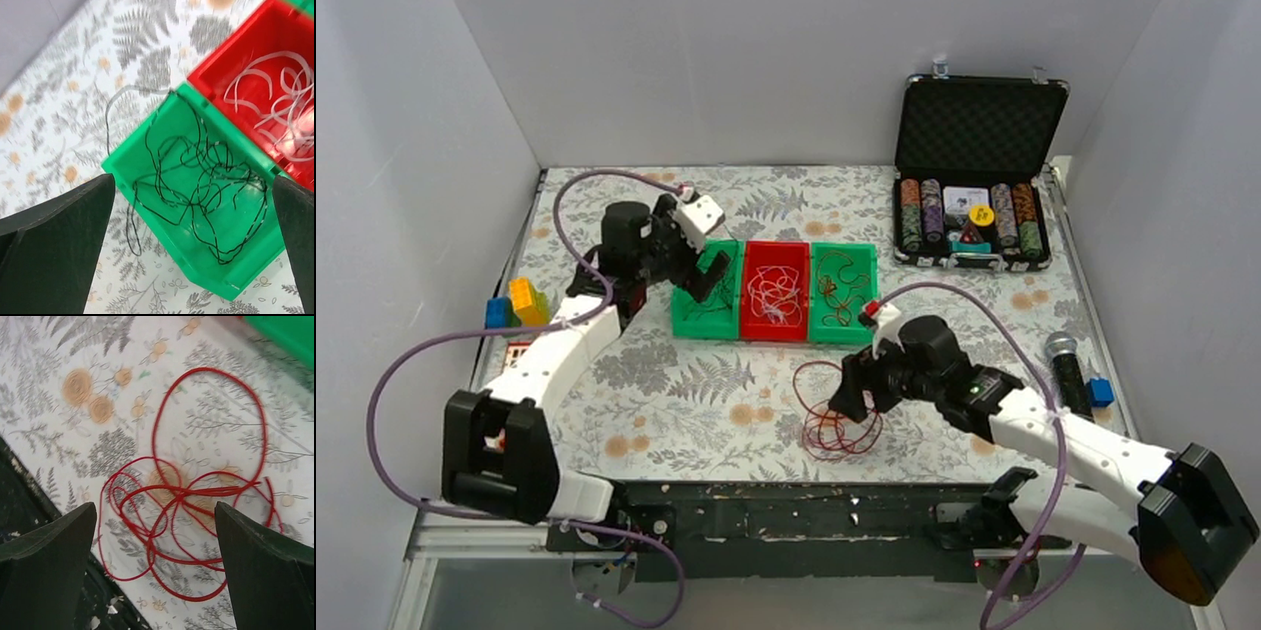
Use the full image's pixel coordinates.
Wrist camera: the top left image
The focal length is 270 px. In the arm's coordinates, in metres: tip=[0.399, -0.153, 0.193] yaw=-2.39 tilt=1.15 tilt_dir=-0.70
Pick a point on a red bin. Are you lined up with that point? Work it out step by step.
Red bin: at (215, 71)
Going straight down, the gripper lands at: (231, 202)
Gap right in the picture: about -0.005 m
Gap up in the picture: about 0.128 m
Picture right, in the arm's axes = (cos(yaw), sin(yaw)) = (cos(-2.39), sin(-2.39)) = (-0.731, -0.683)
Picture up, in the arm's axes = (-sin(yaw), cos(yaw)) = (0.683, -0.731)
Move = gap right * picture right + gap up * picture up = -0.005 * (-0.731, -0.683) + 0.128 * (0.683, -0.731) = (0.091, -0.090) m
Target = tip + move = (0.399, -0.153) + (0.091, -0.090) = (0.490, -0.243) m
Distance to move = sqrt(0.091^2 + (-0.090)^2) = 0.128 m
Lined up (within 0.02 m)? 0.128 >= 0.02, so no
